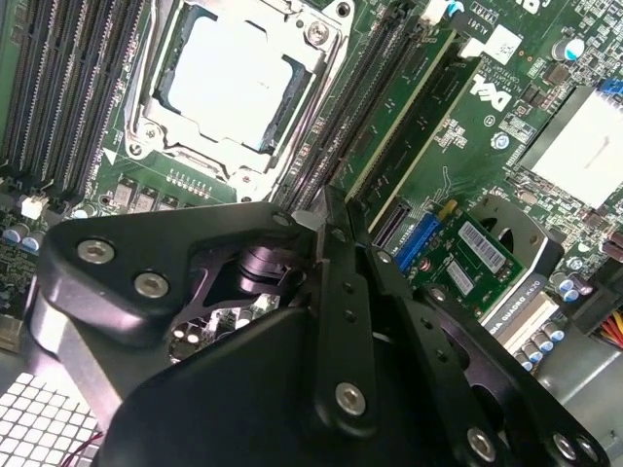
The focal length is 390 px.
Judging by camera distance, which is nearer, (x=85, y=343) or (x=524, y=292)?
(x=85, y=343)

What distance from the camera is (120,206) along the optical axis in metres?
0.19

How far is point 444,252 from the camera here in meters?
0.17

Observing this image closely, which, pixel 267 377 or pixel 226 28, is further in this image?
pixel 226 28

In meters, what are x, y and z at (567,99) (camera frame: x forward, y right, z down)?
(0.173, 0.117, -0.059)

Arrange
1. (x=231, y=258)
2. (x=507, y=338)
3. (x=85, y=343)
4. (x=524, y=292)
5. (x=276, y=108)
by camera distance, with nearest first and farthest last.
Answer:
(x=85, y=343)
(x=231, y=258)
(x=524, y=292)
(x=276, y=108)
(x=507, y=338)

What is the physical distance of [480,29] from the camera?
16.0 cm

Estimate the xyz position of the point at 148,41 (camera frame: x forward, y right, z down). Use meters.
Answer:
(0.156, -0.066, -0.077)

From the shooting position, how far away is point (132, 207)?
0.621 ft

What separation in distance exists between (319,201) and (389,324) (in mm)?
74

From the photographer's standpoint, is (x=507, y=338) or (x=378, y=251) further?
(x=507, y=338)

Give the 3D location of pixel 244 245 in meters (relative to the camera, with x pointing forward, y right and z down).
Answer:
(0.105, -0.018, 0.004)

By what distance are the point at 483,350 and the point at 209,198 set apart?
13.8 cm

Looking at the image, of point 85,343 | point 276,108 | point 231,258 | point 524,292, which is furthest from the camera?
point 276,108

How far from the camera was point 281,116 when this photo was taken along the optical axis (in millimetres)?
168

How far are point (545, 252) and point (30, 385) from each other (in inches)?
9.10

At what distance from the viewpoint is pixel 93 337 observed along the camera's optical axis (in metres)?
0.07

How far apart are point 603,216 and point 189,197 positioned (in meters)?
0.21

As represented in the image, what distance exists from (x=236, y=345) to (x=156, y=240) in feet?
0.10

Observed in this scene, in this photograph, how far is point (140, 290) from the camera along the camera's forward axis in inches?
2.79

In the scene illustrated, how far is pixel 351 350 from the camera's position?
0.251ft

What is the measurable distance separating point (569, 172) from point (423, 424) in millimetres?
159

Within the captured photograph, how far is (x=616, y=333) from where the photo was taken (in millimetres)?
196
